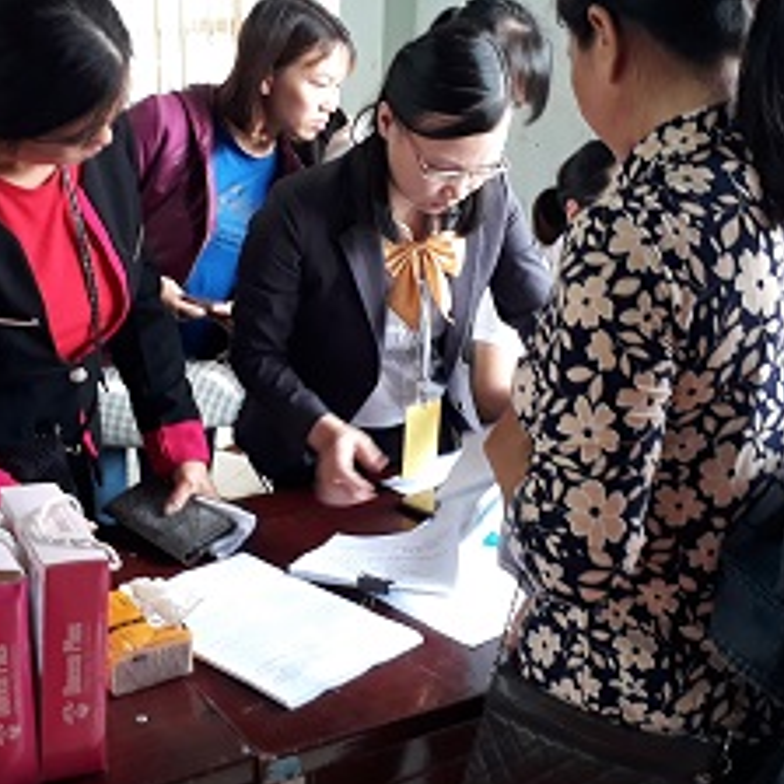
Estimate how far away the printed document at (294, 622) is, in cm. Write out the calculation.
Edge pixels: (168, 581), (367, 672)
Actual size: about 24.2 cm
Size in the image = sqrt((367 - 168)^2 + (672 - 581)^2) = 219 px
Focal length: about 1020 px
Distance = focal length * actual size / size in the image = 1020 * 24.2 / 219 = 112.7 cm
